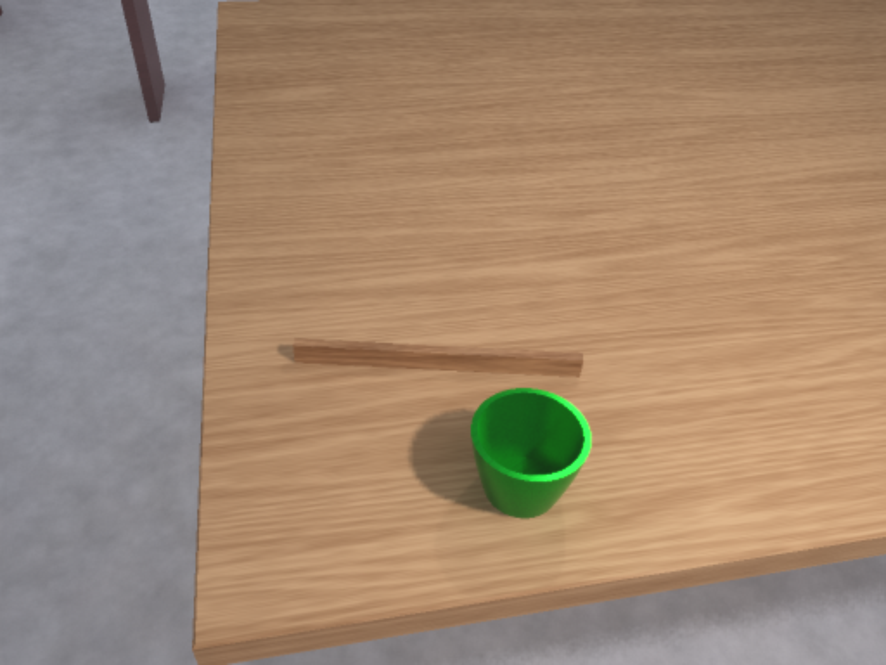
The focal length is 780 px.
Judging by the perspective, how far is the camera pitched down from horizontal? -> 43°
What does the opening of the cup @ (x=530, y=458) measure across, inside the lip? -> 7.1 centimetres
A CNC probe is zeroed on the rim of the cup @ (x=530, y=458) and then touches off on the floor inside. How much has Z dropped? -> 5.6 centimetres
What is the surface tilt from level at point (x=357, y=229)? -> 0°
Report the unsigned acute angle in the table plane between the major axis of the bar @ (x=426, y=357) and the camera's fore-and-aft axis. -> 89°
